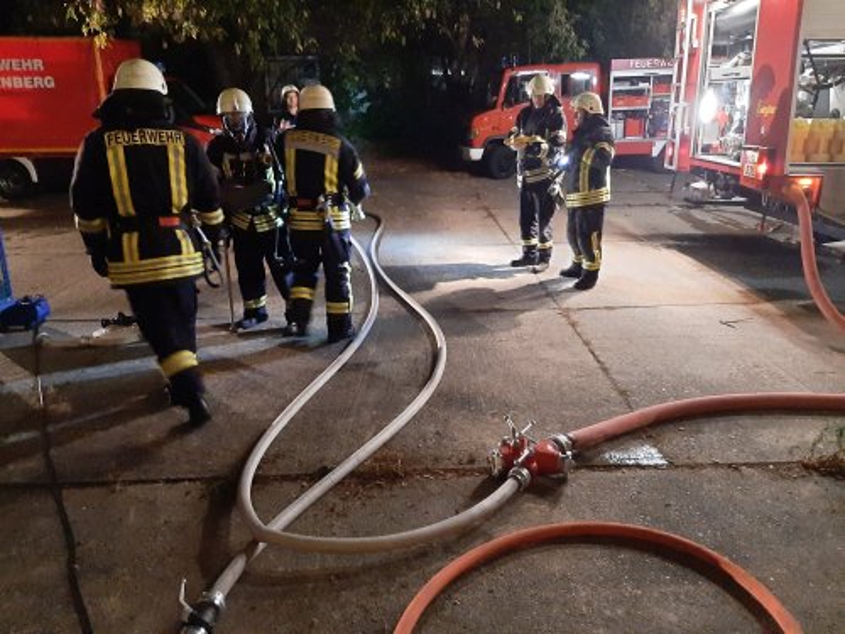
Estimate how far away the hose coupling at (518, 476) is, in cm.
284.6
